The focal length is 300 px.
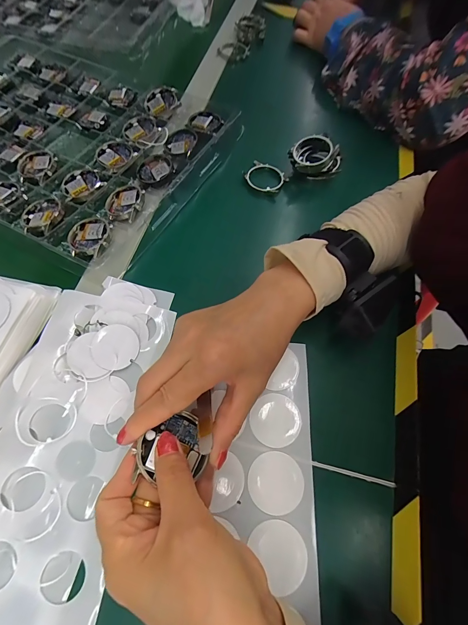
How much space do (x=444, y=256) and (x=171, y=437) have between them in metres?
0.256

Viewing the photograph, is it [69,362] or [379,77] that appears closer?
[69,362]

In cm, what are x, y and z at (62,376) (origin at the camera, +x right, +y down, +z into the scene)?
(-14.7, 5.4, 26.0)

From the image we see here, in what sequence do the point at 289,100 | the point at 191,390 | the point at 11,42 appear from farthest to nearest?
1. the point at 289,100
2. the point at 11,42
3. the point at 191,390

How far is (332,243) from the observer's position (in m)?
0.248

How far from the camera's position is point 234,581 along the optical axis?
0.465ft

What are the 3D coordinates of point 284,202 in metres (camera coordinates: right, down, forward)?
(0.064, -0.139, 0.384)

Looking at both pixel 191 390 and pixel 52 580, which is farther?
pixel 52 580

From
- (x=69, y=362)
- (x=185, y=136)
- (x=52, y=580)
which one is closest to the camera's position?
(x=52, y=580)

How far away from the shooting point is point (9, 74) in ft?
1.547

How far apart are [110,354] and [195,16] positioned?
0.655m

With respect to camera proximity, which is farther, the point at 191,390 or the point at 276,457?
the point at 276,457

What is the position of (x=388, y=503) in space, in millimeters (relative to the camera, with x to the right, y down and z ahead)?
(119, 147, 234)

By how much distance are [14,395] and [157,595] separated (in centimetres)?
19.2

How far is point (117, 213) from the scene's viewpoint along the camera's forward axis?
13.43 inches

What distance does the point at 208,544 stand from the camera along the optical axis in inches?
5.78

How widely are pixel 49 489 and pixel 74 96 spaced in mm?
511

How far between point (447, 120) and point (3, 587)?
2.015 feet

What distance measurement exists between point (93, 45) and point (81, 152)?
26.1 centimetres

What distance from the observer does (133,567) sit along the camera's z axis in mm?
147

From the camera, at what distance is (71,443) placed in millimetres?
241

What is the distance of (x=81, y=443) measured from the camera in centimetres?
24.3

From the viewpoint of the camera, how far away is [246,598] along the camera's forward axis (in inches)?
5.55
